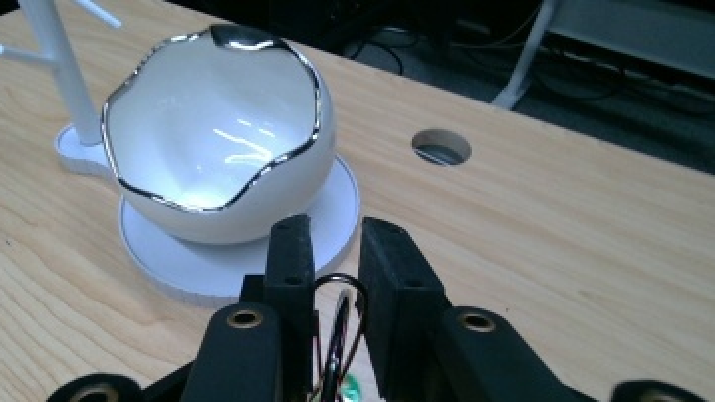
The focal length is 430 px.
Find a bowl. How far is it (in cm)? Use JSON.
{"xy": [220, 128], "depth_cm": 29.7}
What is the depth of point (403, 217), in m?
0.312
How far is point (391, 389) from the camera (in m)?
0.082
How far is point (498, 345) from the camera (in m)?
0.065
